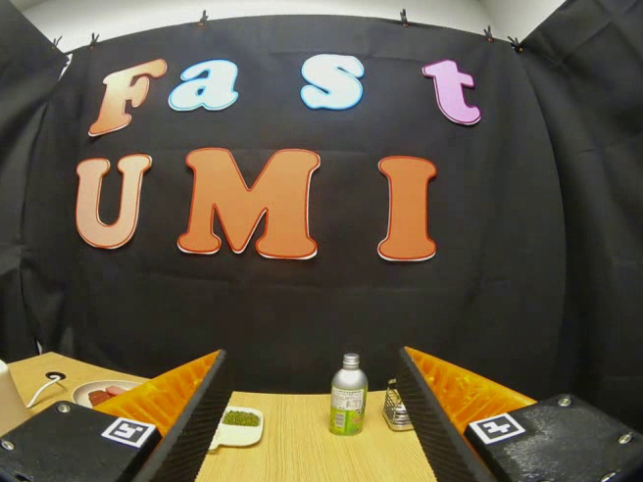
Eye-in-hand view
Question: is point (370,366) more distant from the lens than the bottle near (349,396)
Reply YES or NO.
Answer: YES

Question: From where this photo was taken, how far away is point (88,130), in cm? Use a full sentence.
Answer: From the lens, point (88,130) is about 88.5 cm away.

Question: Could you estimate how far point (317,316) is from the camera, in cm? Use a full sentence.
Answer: The distance between the lens and point (317,316) is 78.9 cm.

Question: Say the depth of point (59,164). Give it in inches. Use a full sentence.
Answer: Point (59,164) lies at roughly 34.4 in from the camera.

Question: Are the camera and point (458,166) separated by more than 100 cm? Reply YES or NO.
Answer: NO

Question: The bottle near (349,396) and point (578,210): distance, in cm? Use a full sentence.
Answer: The distance from the bottle near (349,396) to point (578,210) is 78.0 cm.

